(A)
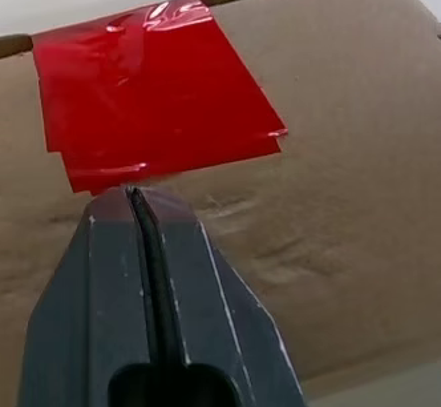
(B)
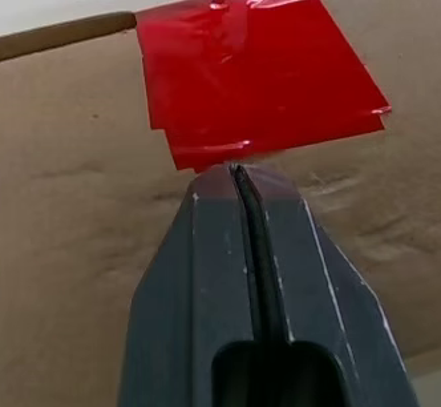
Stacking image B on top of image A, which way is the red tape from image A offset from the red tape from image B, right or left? Left
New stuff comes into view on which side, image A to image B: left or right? Left
